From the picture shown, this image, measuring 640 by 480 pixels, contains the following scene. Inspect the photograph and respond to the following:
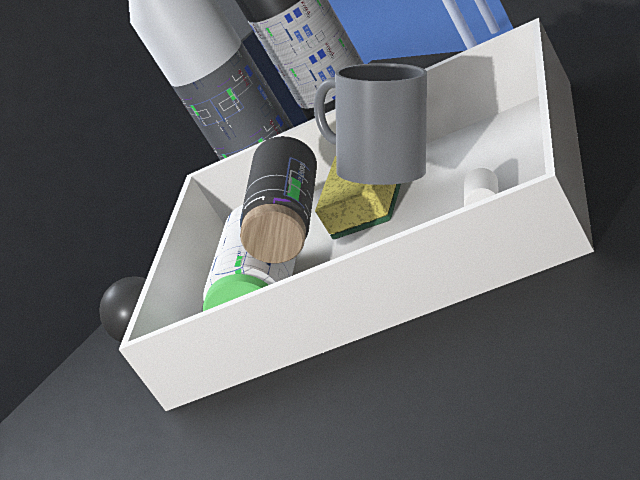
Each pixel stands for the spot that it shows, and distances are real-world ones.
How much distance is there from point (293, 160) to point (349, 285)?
0.167 metres

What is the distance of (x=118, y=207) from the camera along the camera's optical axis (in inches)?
67.17

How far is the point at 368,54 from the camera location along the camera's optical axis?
3.929 metres

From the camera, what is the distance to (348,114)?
1.105 meters

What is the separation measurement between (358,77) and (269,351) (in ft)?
0.916

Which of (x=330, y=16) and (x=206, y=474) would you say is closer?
(x=206, y=474)

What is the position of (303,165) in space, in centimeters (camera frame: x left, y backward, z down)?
(1.5, -112.4, -6.7)

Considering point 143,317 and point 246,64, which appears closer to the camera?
point 143,317

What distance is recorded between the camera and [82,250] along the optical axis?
5.493 feet

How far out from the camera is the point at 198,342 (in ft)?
3.448

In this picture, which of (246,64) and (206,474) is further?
(246,64)

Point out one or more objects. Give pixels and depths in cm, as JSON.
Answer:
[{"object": "mug", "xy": [377, 122], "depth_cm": 109.4}, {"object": "cylinder", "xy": [479, 185], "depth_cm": 106.8}]

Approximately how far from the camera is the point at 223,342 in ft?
3.438

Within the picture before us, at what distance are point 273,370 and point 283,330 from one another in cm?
4.4

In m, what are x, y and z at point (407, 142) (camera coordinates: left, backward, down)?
(-0.078, -1.106, -0.087)

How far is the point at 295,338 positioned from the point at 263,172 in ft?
0.527

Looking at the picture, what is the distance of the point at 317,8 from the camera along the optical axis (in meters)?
1.340

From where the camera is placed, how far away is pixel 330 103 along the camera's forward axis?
54.24 inches
